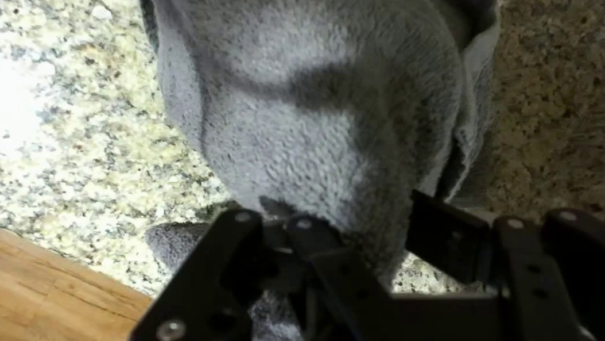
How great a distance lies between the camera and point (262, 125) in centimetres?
14.9

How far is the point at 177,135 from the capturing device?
1.086 feet

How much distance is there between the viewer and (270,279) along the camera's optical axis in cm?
10.3

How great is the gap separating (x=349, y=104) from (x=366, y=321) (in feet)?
0.256

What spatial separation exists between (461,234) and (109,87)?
0.284 m

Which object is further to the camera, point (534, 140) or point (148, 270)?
point (534, 140)

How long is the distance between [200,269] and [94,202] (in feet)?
0.869

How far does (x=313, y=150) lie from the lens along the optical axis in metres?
0.139

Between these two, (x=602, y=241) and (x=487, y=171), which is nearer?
(x=602, y=241)

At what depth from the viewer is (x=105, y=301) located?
4.073 feet

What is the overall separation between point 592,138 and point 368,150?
0.338 m

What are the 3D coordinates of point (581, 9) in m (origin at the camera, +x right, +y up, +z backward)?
(0.253, 0.146, -0.376)

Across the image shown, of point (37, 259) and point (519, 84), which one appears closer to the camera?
point (519, 84)

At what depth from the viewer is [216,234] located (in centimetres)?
11.3

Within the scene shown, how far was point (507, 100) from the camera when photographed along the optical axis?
0.378 metres

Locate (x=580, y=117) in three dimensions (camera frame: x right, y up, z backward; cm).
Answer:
(26.2, 5.0, -39.3)

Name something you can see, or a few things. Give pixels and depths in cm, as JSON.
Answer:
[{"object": "granite counter", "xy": [82, 186], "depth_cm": 32.4}]

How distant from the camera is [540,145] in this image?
1.279ft
